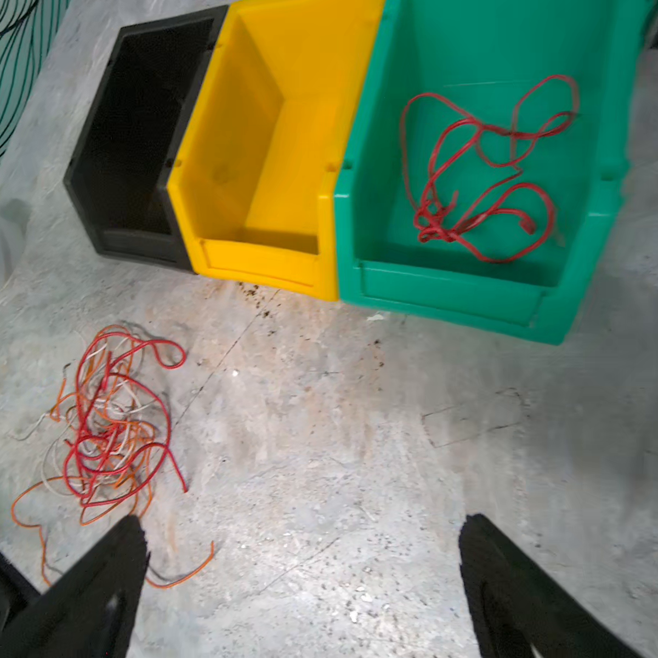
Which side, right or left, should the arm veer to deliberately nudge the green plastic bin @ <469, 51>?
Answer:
right
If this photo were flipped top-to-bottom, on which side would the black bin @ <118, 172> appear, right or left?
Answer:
left
